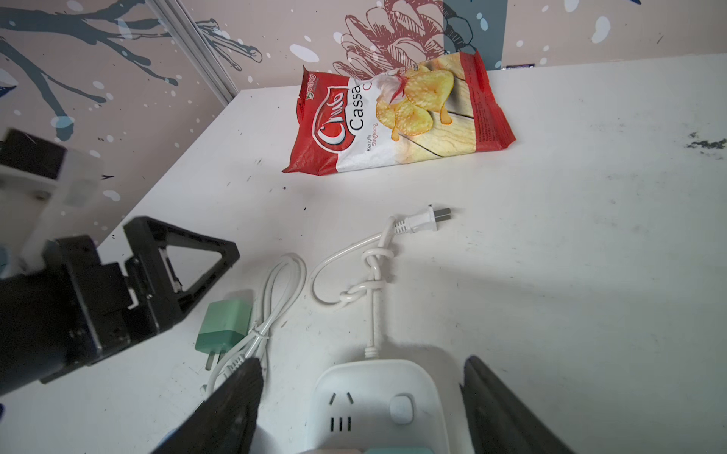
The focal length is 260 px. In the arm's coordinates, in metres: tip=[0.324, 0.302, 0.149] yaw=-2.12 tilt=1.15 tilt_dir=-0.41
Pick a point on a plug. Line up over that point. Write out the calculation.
Plug: pixel (422, 221)
Spot straight below the gripper: (407, 397)
Offset right in the picture ≈ 0.031 m
Offset up in the picture ≈ 0.140 m
Picture right, in the arm's axes = (cos(yaw), sin(yaw)) = (cos(-2.12), sin(-2.12)) = (-0.522, -0.853)
Picture up, in the arm's axes = (-sin(yaw), cos(yaw)) = (0.853, -0.522)
Move = offset right × picture right + offset up × picture up = 0.031 × (-0.522, -0.853) + 0.140 × (0.853, -0.522) = (0.103, -0.100) m
Goal = tip + move = (0.324, 0.302) + (0.103, -0.100) = (0.427, 0.202) m
Distance to move = √(0.103² + (-0.100)²) = 0.144 m
Lined up to begin with (within 0.02 m)? 0.144 ≥ 0.02, so no
